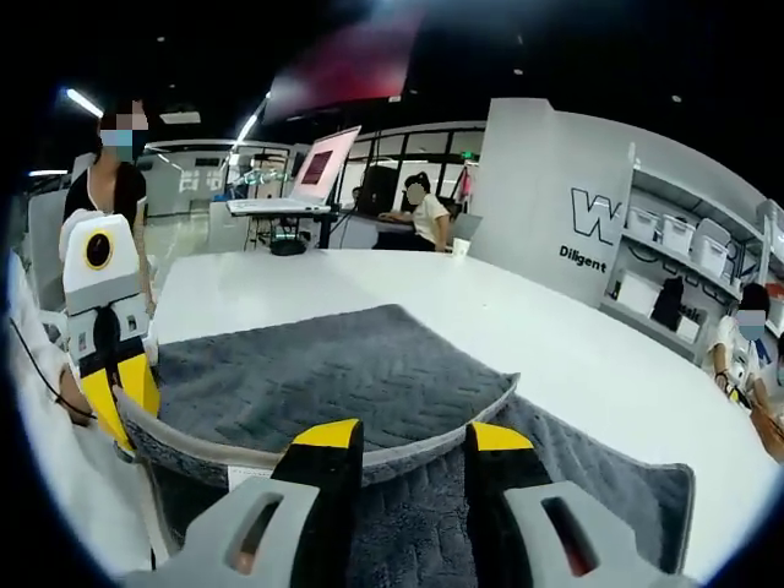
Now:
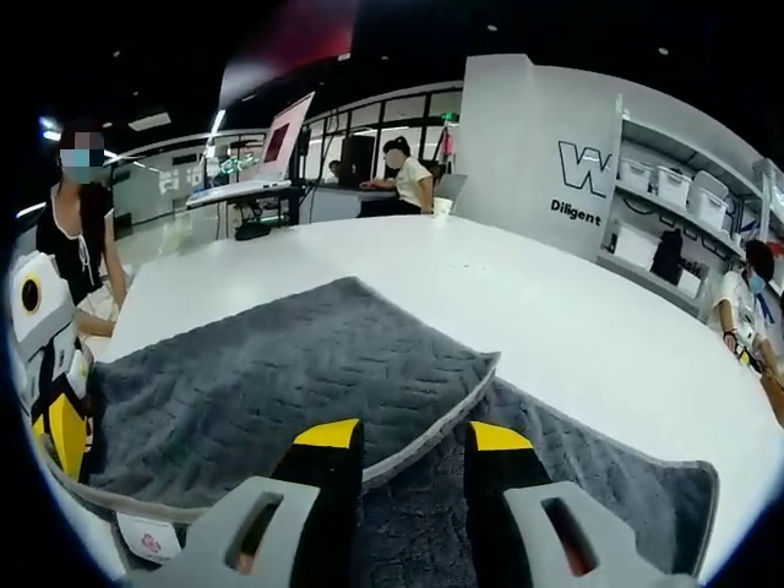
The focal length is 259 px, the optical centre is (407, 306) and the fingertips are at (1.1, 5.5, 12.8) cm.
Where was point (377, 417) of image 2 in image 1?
[433, 411]
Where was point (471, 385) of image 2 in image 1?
[497, 395]
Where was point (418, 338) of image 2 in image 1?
[455, 358]
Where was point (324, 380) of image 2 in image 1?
[387, 382]
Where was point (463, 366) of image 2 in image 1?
[491, 382]
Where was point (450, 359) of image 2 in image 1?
[481, 376]
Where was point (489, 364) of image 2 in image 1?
[511, 382]
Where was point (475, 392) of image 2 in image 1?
[500, 401]
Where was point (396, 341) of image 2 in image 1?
[439, 358]
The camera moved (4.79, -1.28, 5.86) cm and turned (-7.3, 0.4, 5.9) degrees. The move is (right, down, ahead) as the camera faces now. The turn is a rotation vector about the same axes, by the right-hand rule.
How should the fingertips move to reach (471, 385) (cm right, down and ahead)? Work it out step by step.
In image 1: (497, 395)
Lens distortion: too large to triangulate
Depth ~ 19.1 cm
Right of the camera ~ 5.0 cm
Down from the camera ~ 6.2 cm
Offset = (right, down, depth) - fingertips = (5.0, 6.2, 19.1) - (1.1, 5.5, 12.8) = (3.9, 0.7, 6.3) cm
Between the fingers? no
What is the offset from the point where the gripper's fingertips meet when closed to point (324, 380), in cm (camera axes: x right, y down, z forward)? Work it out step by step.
In image 1: (387, 382)
Lens distortion: too large to triangulate
Depth ~ 17.9 cm
Right of the camera ~ -6.1 cm
Down from the camera ~ 5.5 cm
Offset = (right, down, depth) - fingertips = (-6.1, 5.5, 17.9) - (1.1, 5.5, 12.8) = (-7.2, 0.0, 5.1) cm
Between the fingers? no
